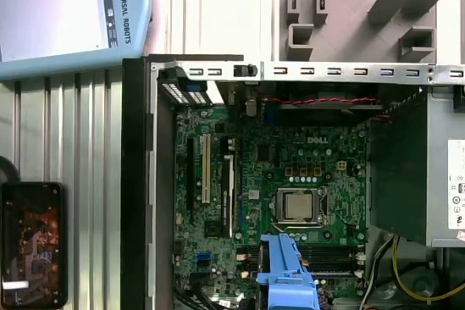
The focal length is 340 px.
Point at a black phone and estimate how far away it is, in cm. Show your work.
Location: (31, 245)
Endpoints: (32, 182), (34, 309)
Apparent span = √((34 − 32)² + (309 − 182)²) = 127 px
Physical span ≈ 16.4 cm
Depth = focal length × physical span ÷ apparent span = 340 × 16.4 ÷ 127 = 43.9 cm
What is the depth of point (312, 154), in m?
0.429
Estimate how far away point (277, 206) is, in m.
0.423
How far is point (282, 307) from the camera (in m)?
0.123
